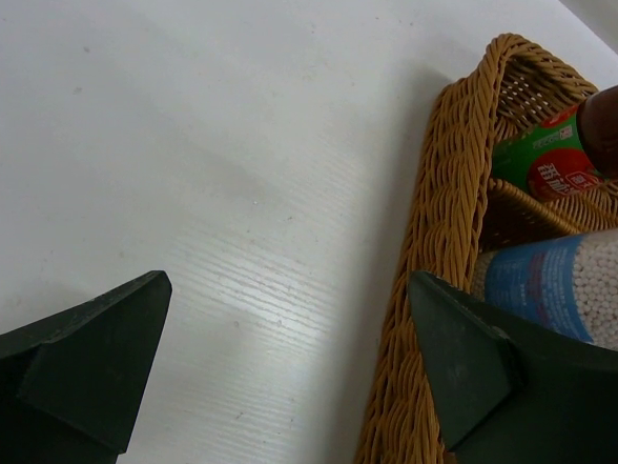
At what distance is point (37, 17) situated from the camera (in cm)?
20.2

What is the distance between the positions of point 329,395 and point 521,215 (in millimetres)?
159

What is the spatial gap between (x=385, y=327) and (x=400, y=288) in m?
0.025

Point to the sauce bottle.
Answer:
(560, 156)

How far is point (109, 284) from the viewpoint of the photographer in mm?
192

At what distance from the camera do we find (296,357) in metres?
0.224

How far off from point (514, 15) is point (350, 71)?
0.223 meters

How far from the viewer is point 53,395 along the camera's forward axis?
0.081m

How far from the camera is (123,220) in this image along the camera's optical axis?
200mm

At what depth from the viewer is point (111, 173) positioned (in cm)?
20.2

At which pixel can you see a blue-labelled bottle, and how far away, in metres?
(571, 294), 0.191 metres

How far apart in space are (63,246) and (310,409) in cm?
15.0

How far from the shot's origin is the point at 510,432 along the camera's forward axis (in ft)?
0.257

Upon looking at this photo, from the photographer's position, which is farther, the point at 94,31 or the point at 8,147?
the point at 94,31

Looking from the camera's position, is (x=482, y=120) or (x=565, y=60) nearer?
(x=482, y=120)

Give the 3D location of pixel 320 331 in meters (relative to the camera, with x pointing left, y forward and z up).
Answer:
(-0.006, 0.234, -0.057)

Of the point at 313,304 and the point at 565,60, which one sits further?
the point at 565,60

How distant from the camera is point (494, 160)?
0.283 meters

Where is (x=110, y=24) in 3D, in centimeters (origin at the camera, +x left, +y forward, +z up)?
(10.7, 21.8, 11.2)
